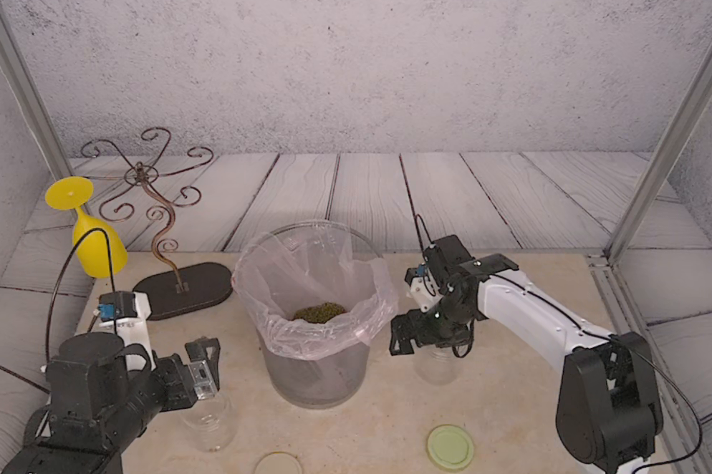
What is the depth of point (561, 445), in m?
0.61
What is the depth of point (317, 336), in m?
0.76
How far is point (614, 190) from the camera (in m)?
1.15
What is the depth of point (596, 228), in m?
1.23
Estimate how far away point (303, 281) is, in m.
0.97
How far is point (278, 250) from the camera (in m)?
0.90
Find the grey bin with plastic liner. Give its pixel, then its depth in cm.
(284, 268), 93.2 cm
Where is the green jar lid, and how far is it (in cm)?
(448, 445), 92.6 cm
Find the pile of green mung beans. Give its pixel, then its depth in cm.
(326, 310), 102.8 cm
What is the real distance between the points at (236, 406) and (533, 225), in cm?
76.7
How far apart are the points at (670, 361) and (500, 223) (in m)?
0.44
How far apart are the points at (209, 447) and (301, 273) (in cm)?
34.0
